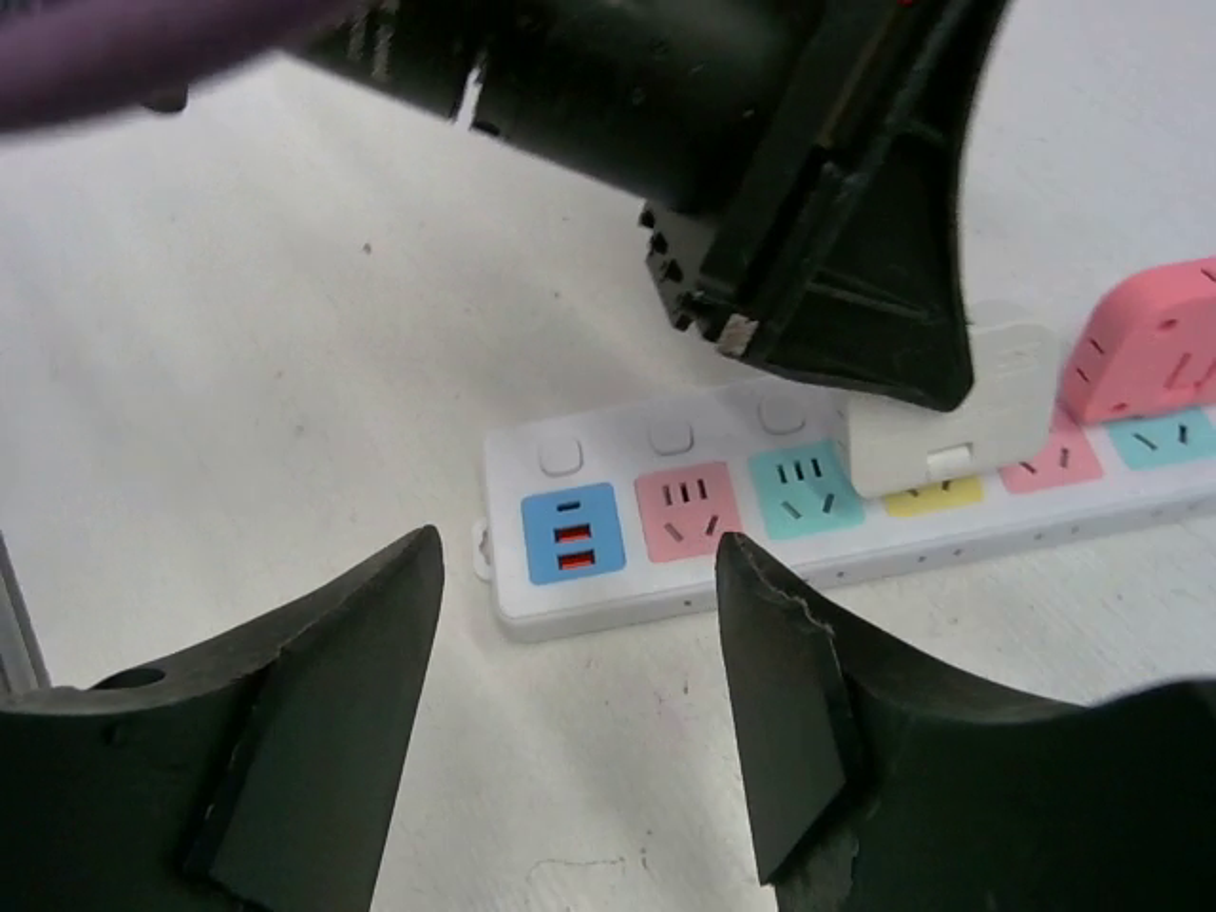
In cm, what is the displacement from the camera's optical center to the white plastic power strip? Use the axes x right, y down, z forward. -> [18.9, -0.2, 25.3]
